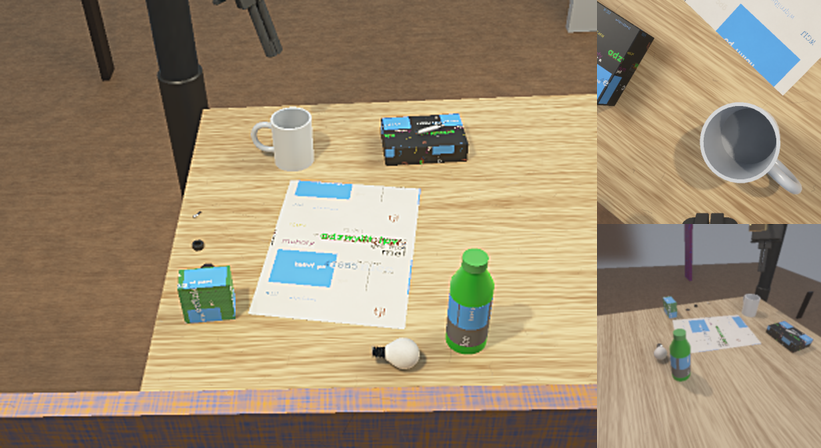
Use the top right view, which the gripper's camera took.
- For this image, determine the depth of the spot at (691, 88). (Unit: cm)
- 33.9 cm
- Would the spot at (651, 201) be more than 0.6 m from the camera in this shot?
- No
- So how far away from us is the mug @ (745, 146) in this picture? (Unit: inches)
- 12.6 in
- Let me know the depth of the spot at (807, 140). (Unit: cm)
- 30.9 cm
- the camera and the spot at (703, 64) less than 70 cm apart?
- Yes
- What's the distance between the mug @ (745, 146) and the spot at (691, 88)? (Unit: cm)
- 8.8 cm
